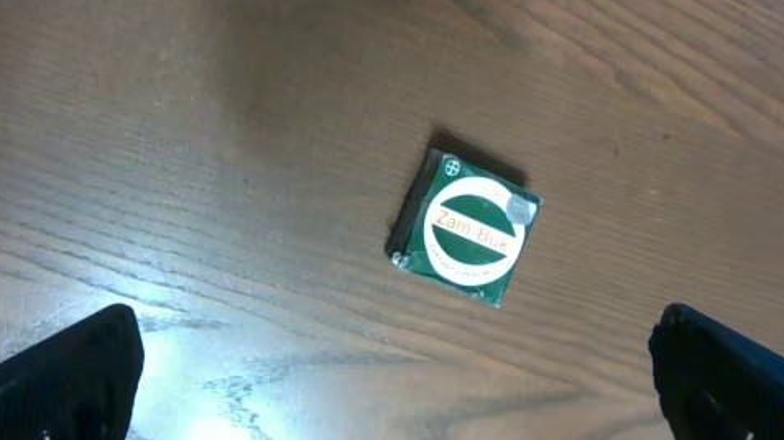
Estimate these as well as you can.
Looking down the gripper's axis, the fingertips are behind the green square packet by 157 millimetres.
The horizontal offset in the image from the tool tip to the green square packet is 40 millimetres right.
